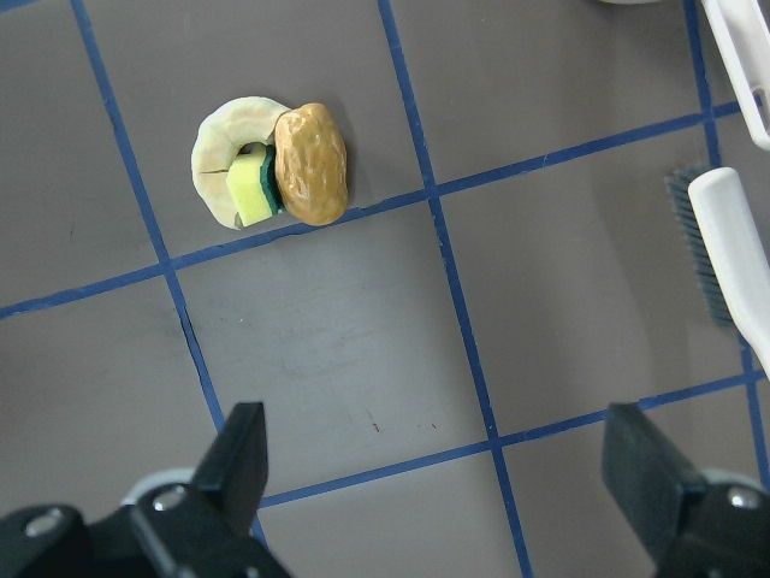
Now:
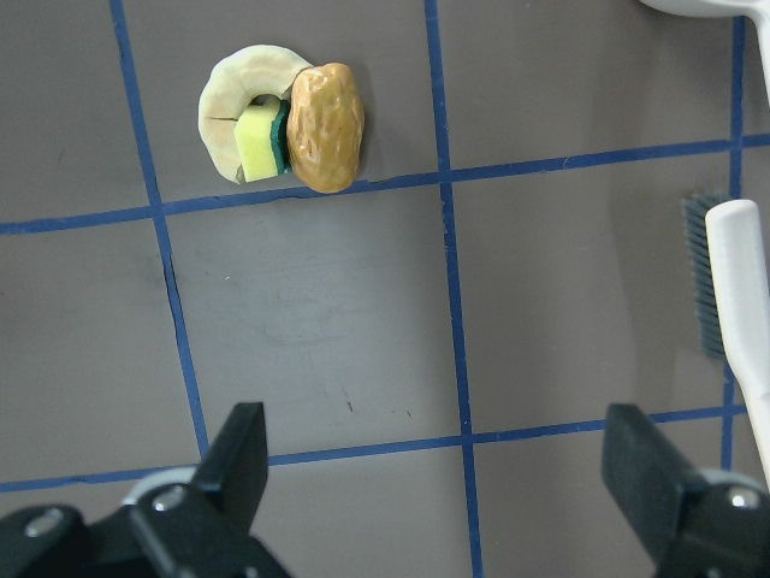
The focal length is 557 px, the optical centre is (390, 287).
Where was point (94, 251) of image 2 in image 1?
[113, 313]
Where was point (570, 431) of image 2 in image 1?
[596, 420]
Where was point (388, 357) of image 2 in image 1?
[404, 373]
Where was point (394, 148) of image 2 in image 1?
[379, 173]
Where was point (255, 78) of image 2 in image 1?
[239, 129]
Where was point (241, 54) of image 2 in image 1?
[223, 109]
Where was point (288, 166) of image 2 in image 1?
[281, 206]
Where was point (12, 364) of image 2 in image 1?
[51, 432]
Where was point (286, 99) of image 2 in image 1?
[271, 144]
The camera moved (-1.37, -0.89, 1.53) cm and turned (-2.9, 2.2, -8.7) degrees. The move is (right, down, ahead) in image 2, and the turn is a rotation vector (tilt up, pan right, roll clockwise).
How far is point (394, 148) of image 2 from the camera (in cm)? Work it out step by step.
Match in image 1: (379, 173)
Lens distortion: small
With the camera's turn undone = (379, 173) rotated by (2.9, -2.2, 8.7) degrees = (377, 141)
Parallax in x = 377 - 394 = -17 px
Pixels from centre = 377 - 390 = -13 px
Depth = (focal length · move right - pixels from centre · move ahead) / parallax = (557 · (-1.37) - (-13) · 1.53) / (-17) = (-763.09 - (-19.89)) / (-17) = -743.2 / (-17) = 43.7 cm
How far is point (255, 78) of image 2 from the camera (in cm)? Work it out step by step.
Match in image 1: (239, 129)
Lens distortion: small
With the camera's turn undone = (239, 129) rotated by (2.9, -2.2, 8.7) degrees = (242, 73)
Parallax in x = 242 - 255 = -13 px
Pixels from centre = 242 - 390 = -148 px
Depth = (focal length · move right - pixels from centre · move ahead) / parallax = (557 · (-1.37) - (-148) · 1.53) / (-13) = (-763.09 - (-226.44)) / (-13) = -536.65 / (-13) = 41.3 cm
